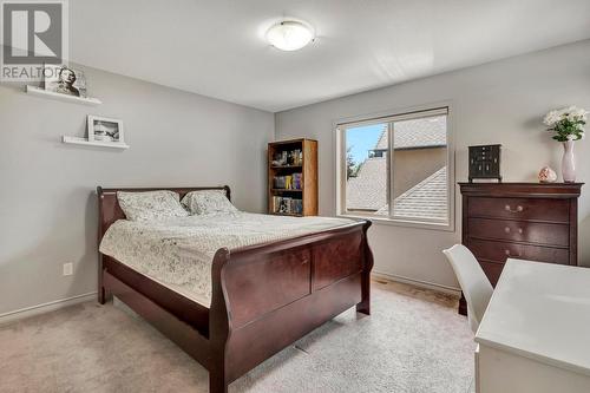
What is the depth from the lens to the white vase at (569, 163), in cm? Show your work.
Edge pixels: (567, 140), (569, 182)
True size across the line of sight ~ 33.2 cm
Apparent size = sqrt((569 - 567)**2 + (182 - 140)**2) = 42 px
Focal length ~ 290 px
Distance from the camera = focal length * true size / apparent size = 290 * 33.2 / 42 = 229.2 cm
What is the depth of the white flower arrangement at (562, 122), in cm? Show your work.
Edge pixels: (542, 121), (587, 121)
True size across the line of sight ~ 35.0 cm
Apparent size = 587 - 542 = 45 px
Distance from the camera = focal length * true size / apparent size = 290 * 35.0 / 45 = 225.6 cm
